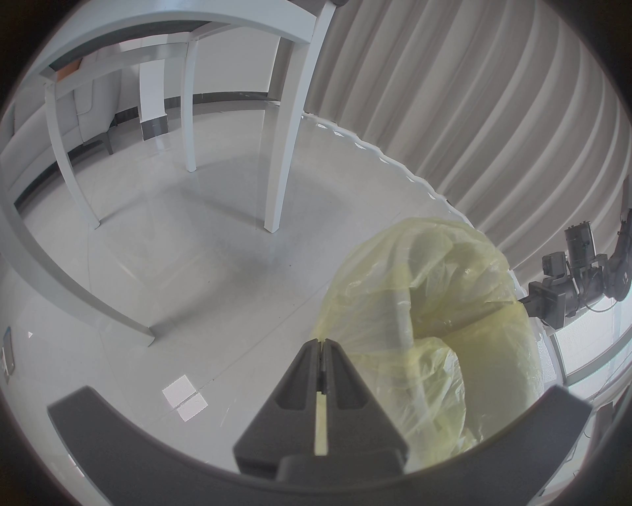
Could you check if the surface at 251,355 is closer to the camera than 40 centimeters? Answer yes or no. yes
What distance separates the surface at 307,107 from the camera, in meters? 1.255 meters
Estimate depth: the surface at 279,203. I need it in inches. 13.4 inches
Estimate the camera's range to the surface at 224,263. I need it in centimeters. 31.3 centimeters
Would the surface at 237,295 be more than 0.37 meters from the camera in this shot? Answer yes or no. no
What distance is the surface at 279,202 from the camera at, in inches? 13.1 inches
